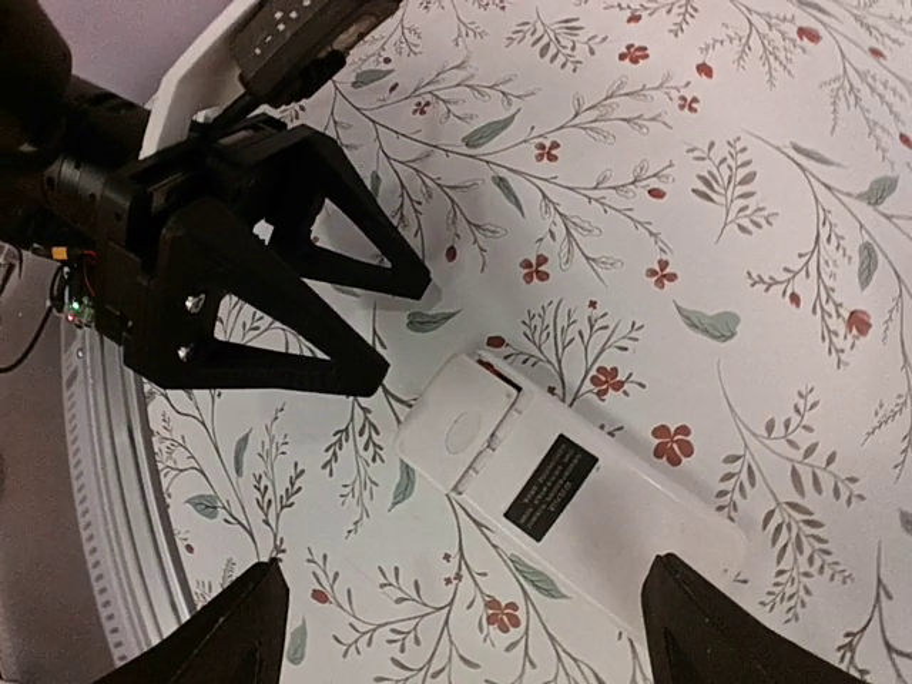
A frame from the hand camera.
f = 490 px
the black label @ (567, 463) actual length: 1.4 inches
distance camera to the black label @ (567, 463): 6.5 inches
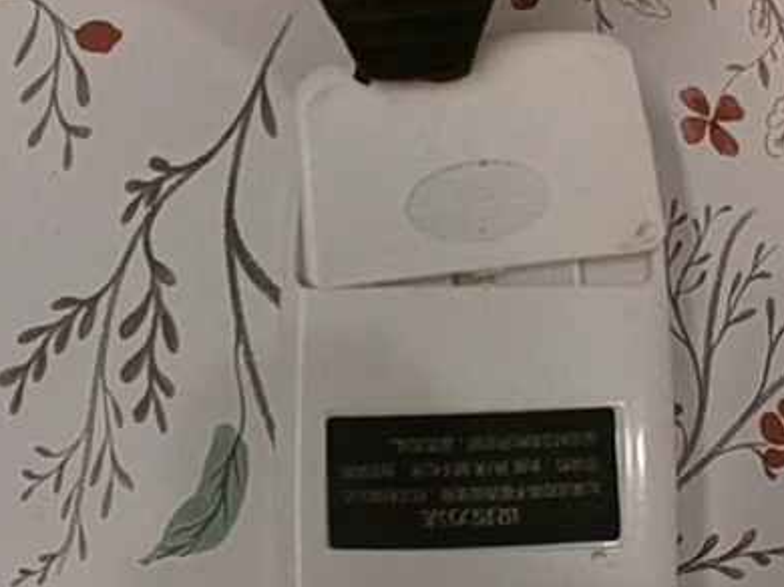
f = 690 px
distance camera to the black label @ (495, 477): 3.3 inches
